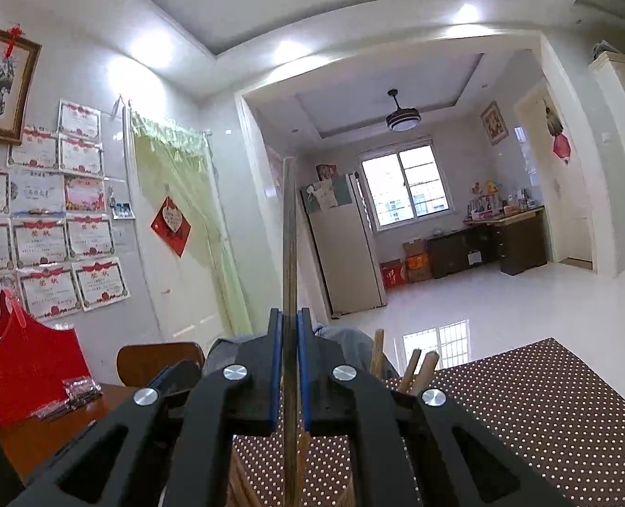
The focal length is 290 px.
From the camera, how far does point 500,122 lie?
2.985 meters

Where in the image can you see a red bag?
(26, 366)

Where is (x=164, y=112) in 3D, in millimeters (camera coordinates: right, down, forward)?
(-1006, -978, 1630)

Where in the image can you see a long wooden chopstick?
[290,235]

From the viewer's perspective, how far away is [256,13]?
1420 mm

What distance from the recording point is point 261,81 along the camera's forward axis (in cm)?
204.6

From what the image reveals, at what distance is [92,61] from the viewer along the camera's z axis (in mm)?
997

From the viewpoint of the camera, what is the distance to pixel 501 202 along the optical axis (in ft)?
11.747

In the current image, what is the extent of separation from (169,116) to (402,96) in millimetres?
2742

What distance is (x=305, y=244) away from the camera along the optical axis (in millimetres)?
3205

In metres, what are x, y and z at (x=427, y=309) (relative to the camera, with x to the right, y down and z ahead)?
(1.239, 0.606, 2.907)

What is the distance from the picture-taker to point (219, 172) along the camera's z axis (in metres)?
2.180

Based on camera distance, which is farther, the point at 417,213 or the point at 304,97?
the point at 417,213

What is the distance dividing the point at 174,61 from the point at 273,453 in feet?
7.290

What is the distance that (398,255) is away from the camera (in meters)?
4.361

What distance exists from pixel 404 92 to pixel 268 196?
222.5 centimetres

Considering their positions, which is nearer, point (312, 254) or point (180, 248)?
point (180, 248)

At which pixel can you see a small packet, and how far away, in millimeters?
(78, 392), 556 millimeters

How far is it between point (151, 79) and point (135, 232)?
1156 millimetres

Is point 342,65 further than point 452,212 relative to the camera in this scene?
No
